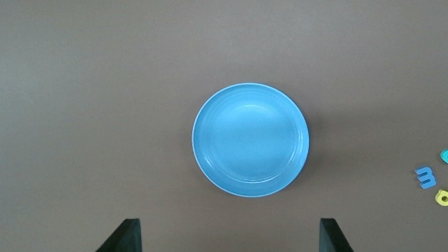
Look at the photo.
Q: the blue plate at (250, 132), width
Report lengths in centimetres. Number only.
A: 20
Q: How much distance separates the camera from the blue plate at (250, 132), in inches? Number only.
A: 21
